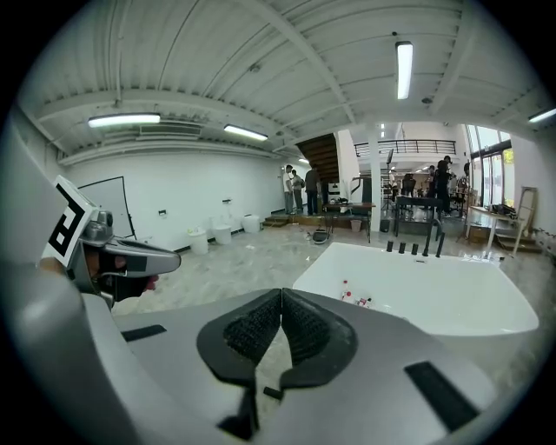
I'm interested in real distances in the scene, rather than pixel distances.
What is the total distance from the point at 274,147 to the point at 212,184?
265.2 centimetres

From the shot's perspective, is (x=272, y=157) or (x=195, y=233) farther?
(x=272, y=157)

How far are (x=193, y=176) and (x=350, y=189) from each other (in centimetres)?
438.6

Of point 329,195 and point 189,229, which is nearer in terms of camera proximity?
point 189,229

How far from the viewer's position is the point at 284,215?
4.840m

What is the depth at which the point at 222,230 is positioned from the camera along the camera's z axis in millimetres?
3065

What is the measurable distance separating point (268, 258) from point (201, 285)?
1148 millimetres

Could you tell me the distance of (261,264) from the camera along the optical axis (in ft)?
6.839

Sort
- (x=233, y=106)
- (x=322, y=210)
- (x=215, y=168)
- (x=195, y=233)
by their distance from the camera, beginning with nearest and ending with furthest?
1. (x=233, y=106)
2. (x=195, y=233)
3. (x=215, y=168)
4. (x=322, y=210)

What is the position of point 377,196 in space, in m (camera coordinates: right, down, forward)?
(2.318, -0.624, 2.765)

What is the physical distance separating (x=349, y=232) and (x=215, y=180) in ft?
12.536

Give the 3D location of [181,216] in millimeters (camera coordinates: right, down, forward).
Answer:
(-2460, -136, 2730)

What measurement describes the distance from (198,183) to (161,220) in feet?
4.200

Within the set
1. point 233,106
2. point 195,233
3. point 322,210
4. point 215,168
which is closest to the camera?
point 233,106

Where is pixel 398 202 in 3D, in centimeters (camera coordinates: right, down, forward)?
(263.1, -46.3, 239.1)

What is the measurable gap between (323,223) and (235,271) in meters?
2.795

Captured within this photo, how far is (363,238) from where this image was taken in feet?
8.497

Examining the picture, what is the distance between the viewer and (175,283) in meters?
1.579

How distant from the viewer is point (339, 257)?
106.6cm

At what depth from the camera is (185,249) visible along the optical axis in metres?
2.865

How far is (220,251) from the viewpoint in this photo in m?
2.723

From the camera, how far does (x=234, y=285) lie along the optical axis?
159.0cm

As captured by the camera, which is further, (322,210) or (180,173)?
(322,210)
